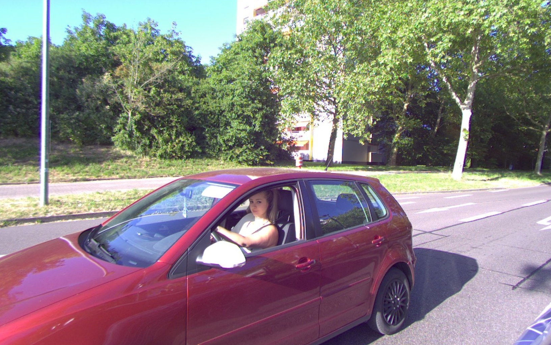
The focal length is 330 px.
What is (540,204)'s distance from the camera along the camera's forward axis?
13143 mm

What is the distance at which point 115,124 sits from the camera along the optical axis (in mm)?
19287

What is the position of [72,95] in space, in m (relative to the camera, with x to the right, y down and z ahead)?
(-12.22, -4.46, 19.75)

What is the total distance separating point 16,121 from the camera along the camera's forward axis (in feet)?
56.7

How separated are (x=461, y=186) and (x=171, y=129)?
56.9 ft

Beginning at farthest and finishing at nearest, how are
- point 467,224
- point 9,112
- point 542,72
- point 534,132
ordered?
1. point 534,132
2. point 542,72
3. point 9,112
4. point 467,224

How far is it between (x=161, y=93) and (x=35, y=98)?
673 centimetres

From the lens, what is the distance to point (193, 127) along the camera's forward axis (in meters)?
25.3

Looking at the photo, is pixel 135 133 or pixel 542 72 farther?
pixel 542 72

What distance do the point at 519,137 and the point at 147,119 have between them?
169 ft

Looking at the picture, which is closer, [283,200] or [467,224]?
[283,200]

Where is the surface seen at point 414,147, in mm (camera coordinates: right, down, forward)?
(15982, -2826, 38497)

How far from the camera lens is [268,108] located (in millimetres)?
23541

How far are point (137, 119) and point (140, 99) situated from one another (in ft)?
5.17

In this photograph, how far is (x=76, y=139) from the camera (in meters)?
18.0

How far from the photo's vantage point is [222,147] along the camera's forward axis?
2203cm

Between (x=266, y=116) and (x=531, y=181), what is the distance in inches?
827

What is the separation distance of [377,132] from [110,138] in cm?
3378

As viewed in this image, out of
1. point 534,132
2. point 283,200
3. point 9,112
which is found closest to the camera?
point 283,200

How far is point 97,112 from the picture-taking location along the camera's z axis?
63.3 feet

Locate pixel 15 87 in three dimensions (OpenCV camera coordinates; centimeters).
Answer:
(-1438, -450, 1808)

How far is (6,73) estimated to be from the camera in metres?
17.5
